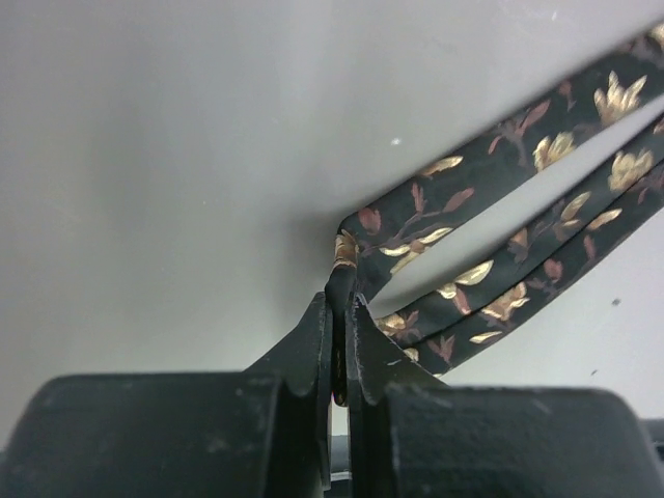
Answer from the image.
### Range to the surface at 525,189? (in inches)
7.7

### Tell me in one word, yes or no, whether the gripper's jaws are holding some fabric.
Yes

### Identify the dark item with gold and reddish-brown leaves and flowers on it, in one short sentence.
It is a strip of patterned fabric, like a necktie or sash.

### What's the range from the camera to the surface at 215,316? (in inches)
6.4

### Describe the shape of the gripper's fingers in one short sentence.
They are wide at the base and taper to narrow tips that meet in the middle.

### distance from camera to the floral necktie seen at 467,192? (in inches)
7.2

